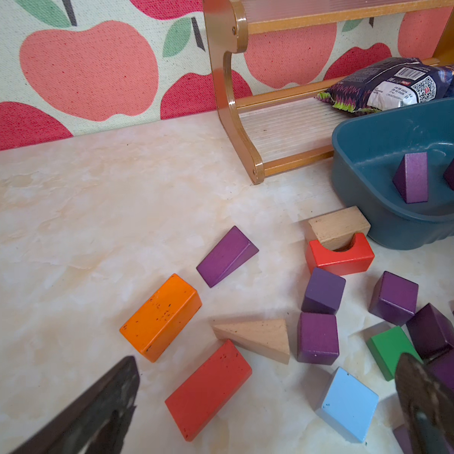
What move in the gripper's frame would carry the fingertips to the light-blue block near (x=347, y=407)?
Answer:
It's 5.6 centimetres to the right, 9.2 centimetres down and 3.6 centimetres forward in the gripper's frame.
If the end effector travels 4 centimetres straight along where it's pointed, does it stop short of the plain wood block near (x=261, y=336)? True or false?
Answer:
True
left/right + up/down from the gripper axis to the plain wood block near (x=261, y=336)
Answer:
The sideways and vertical offset from the gripper's axis to the plain wood block near (x=261, y=336) is 0.1 centimetres to the left and 7.6 centimetres down.
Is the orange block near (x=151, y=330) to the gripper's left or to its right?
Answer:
I'm going with left.
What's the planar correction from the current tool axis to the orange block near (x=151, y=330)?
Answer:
The in-plane displacement from the gripper axis to the orange block near (x=151, y=330) amounts to 8.9 centimetres to the left and 7.4 centimetres down.
